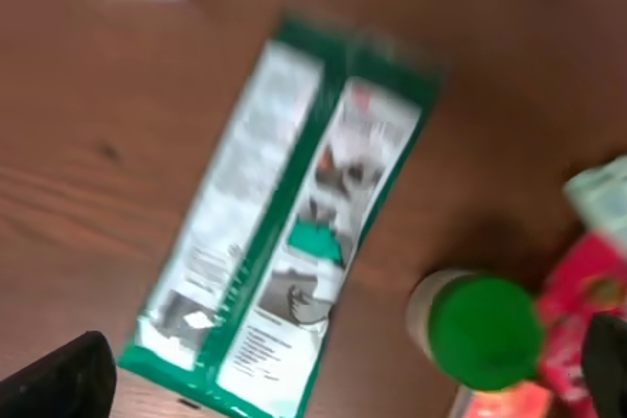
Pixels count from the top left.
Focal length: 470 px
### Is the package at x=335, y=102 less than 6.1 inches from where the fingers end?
no

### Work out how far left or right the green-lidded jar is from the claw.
right 3.2 inches

